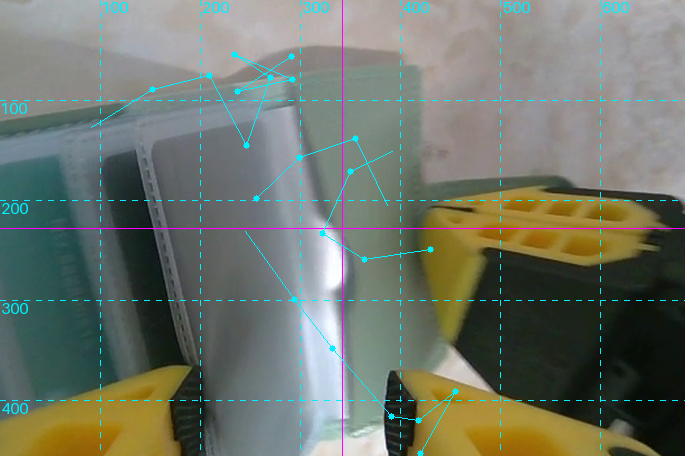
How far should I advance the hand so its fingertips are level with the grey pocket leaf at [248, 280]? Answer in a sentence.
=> The fingertips would draw even with the grey pocket leaf at [248, 280] after a forward move of 3.7 centimeters.
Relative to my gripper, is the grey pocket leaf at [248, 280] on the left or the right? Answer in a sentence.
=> Measured against the claw, the grey pocket leaf at [248, 280] lies left.
